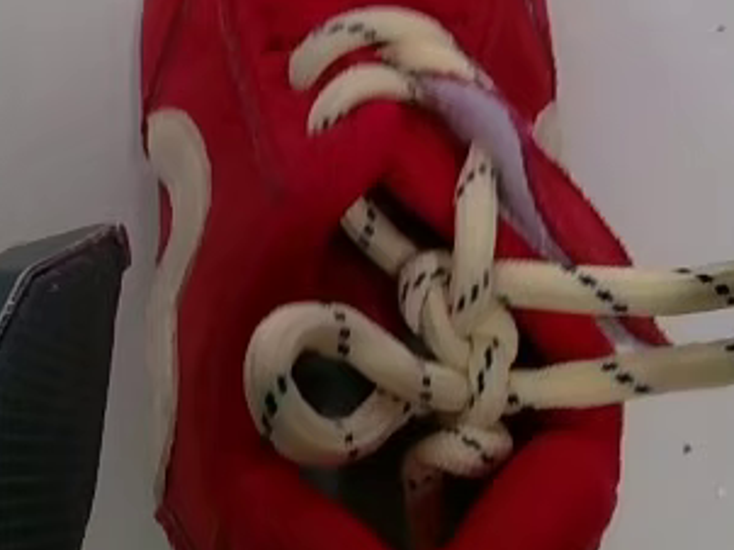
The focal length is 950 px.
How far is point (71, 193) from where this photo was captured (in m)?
0.16

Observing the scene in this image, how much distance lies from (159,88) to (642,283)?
68 mm

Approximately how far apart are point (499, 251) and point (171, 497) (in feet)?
0.15

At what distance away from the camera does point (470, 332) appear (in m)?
0.10

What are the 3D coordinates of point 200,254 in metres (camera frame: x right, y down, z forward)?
(-0.019, -0.002, 0.109)

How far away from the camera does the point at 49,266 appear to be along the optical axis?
0.276 ft

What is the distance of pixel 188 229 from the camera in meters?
0.11

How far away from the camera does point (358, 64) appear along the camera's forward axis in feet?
0.36

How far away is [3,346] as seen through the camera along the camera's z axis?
71 millimetres

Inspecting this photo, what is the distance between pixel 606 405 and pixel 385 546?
1.05 inches

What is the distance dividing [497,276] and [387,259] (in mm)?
12

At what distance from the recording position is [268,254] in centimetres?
10.0

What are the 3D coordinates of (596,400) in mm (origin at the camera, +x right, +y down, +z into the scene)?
(23, 13, 99)

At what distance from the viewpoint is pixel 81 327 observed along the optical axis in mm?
89

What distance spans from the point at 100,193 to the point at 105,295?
0.210 ft

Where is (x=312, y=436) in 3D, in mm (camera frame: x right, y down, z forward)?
(-5, 15, 92)

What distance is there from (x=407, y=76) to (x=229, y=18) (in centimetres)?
2.5

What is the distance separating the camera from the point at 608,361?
99 mm
